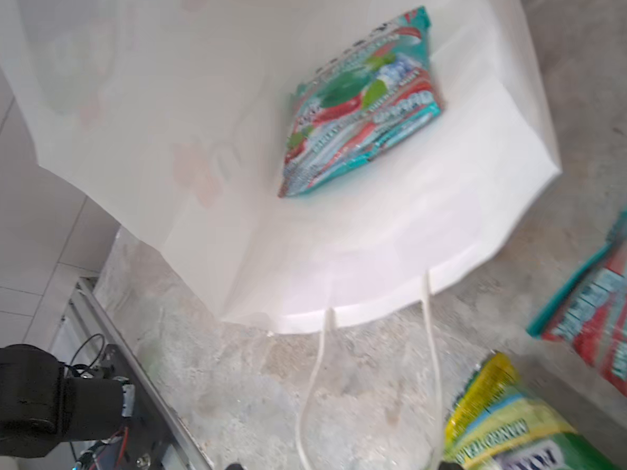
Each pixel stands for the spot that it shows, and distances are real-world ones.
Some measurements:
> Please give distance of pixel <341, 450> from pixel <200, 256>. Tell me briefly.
Around 6.3 inches, point to point.
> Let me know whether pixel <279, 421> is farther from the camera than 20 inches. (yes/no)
no
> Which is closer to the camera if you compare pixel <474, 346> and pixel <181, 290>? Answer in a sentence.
The closer one is pixel <474, 346>.
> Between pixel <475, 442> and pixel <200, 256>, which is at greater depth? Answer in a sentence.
It's pixel <200, 256>.
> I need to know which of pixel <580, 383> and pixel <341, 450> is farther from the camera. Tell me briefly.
Pixel <341, 450>.
